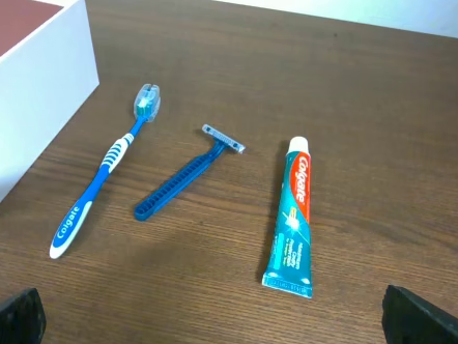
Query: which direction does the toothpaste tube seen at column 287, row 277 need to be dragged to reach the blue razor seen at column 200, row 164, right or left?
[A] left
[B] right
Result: [A]
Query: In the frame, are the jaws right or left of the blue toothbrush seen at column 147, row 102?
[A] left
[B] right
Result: [B]
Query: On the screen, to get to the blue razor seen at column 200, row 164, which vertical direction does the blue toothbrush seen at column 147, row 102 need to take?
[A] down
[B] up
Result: [A]
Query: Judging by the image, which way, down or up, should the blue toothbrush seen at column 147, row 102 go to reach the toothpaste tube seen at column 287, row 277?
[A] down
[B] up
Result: [A]
